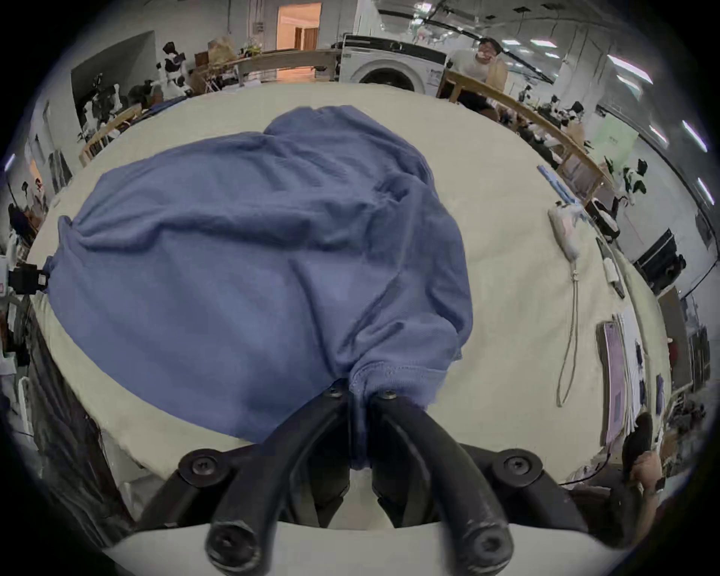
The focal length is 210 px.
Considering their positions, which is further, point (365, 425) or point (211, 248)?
point (211, 248)

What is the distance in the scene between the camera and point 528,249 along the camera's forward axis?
0.619ft

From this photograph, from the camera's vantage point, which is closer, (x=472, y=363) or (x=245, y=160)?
(x=472, y=363)

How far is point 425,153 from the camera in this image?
0.826 feet

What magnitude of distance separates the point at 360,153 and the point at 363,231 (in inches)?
4.42

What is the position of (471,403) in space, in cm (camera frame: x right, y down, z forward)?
(7.2, 7.4, 11.2)

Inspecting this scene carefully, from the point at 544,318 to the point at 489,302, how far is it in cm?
7.2

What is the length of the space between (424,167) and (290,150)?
14.6 centimetres

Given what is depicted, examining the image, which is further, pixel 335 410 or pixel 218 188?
pixel 218 188

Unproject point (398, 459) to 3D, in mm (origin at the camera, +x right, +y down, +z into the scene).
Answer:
(14, 61, 59)

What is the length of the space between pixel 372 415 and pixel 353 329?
0.157 feet

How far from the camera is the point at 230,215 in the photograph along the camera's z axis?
143 mm

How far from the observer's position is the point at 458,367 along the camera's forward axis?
123 millimetres

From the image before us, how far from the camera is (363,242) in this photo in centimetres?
15.2

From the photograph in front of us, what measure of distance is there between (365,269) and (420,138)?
0.29 meters

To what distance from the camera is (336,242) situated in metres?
0.15

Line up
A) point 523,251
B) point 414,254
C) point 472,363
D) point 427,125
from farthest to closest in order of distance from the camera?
point 427,125, point 523,251, point 414,254, point 472,363

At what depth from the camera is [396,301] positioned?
0.423 ft

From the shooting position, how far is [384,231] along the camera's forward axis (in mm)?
152

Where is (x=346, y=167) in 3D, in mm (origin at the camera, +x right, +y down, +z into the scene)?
(-13, -117, 185)

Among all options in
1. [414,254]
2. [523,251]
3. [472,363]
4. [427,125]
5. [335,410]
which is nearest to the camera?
[335,410]

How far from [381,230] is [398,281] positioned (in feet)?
0.14

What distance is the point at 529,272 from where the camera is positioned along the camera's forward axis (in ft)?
0.56
